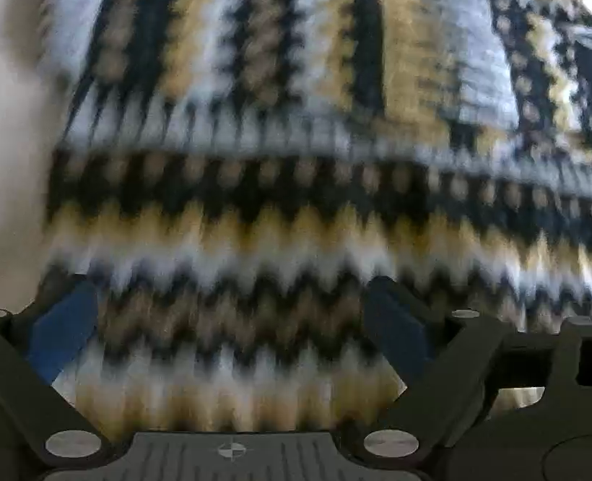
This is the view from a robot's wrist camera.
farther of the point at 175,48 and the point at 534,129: point at 534,129
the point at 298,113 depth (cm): 25
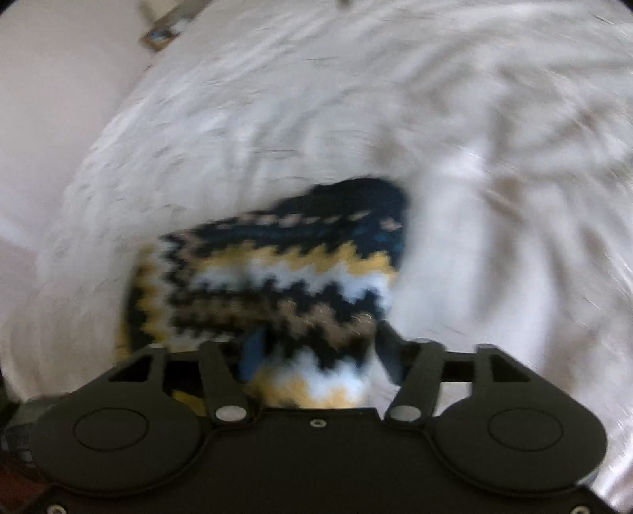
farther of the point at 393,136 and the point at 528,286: point at 393,136
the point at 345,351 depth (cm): 13
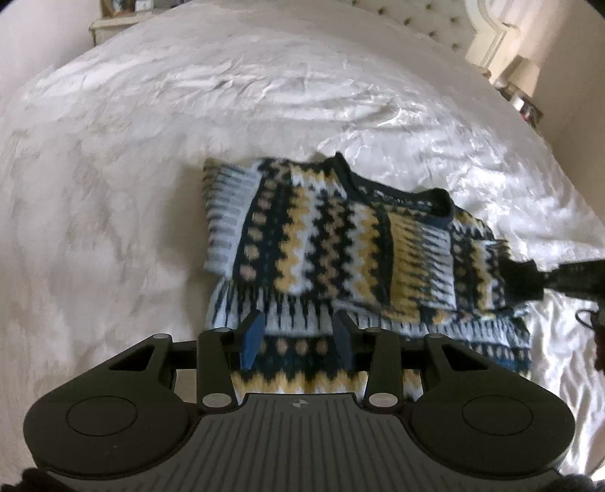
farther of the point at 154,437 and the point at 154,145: point at 154,145
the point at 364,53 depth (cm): 72
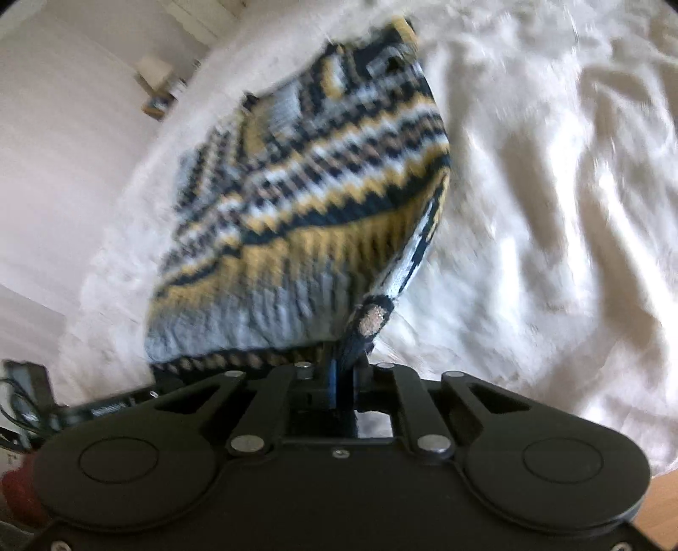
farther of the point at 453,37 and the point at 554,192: point at 453,37
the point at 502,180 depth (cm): 17
